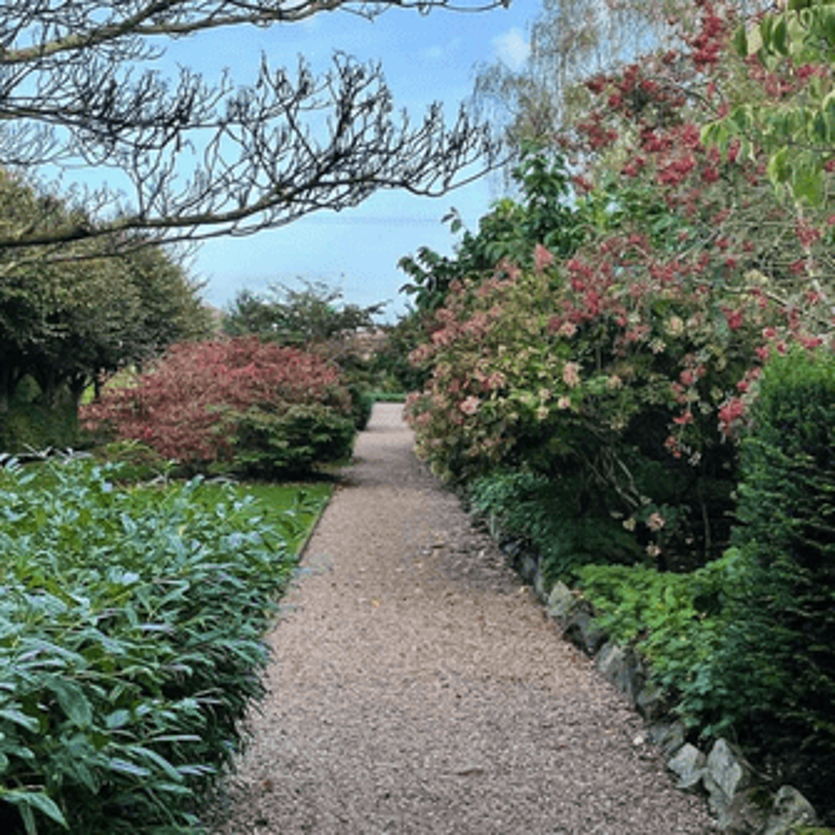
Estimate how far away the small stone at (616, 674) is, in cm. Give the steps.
Endpoints: (600, 649), (640, 689)
True size: about 33.4 cm
Apparent size = sqrt((640 - 600)^2 + (689 - 649)^2) = 57 px
Focal length: about 1140 px
Distance = focal length * true size / apparent size = 1140 * 33.4 / 57 = 668.0 cm
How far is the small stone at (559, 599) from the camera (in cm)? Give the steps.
Endpoints: (560, 581), (560, 622)
True size: about 30.7 cm
Apparent size = 622 - 581 = 41 px
Distance = focal length * true size / apparent size = 1140 * 30.7 / 41 = 853.6 cm
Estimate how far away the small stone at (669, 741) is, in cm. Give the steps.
Endpoints: (648, 736), (686, 736)
True size: about 18.7 cm
Apparent size = 686 - 648 = 38 px
Distance = focal length * true size / apparent size = 1140 * 18.7 / 38 = 561.0 cm
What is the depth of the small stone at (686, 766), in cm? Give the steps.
Endpoints: (705, 755), (677, 785)
True size: about 18.7 cm
Apparent size = sqrt((705 - 677)^2 + (785 - 755)^2) = 41 px
Distance = focal length * true size / apparent size = 1140 * 18.7 / 41 = 520.0 cm
